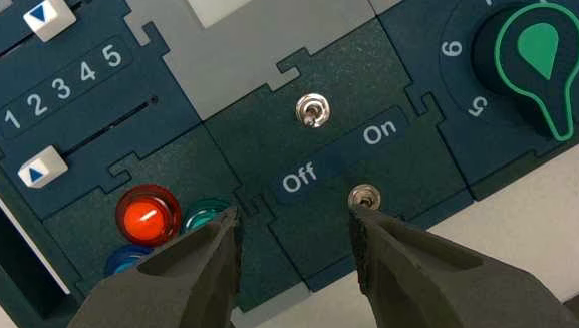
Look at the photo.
Query: the depth at the knob located at x=541, y=55, in inches?
Result: 7.9
Query: Find the depth of the surface at x=91, y=205. (Unit: inches)
Result: 8.8
Query: Find out if the surface at x=336, y=49 is farther than 5.2 inches from the camera
(yes/no)
Result: yes
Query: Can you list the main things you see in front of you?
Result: Toggle switches, sliders, round buttons, a dial
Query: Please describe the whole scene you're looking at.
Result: You are looking down at a control panel made of dark, interlocking puzzle-like tiles, with some grey sections. It has two metal toggle switches, white sliders beside a number scale, a lit red button near other coloured ones, and a large dial with a green pointer. Your two dark gripper fingers reach in from the bottom edge.
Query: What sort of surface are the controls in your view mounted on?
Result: They are mounted on a panel of dark, interlocking puzzle-like tiles.
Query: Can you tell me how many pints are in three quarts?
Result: Six pints
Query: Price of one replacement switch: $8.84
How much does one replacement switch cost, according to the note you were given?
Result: One replacement switch costs $8.84.
Query: How far from the camera would you say the surface at x=132, y=108 is, in inches?
Result: 8.4
